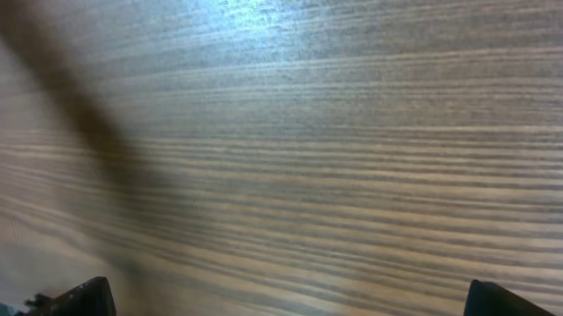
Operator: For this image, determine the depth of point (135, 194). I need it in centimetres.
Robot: 31.8
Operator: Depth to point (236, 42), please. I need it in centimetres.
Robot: 21.5
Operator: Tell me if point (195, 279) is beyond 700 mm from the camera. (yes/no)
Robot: No.
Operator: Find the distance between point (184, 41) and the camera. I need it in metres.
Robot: 0.233
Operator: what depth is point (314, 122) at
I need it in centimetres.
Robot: 21.0
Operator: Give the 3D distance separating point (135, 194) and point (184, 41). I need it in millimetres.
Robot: 148
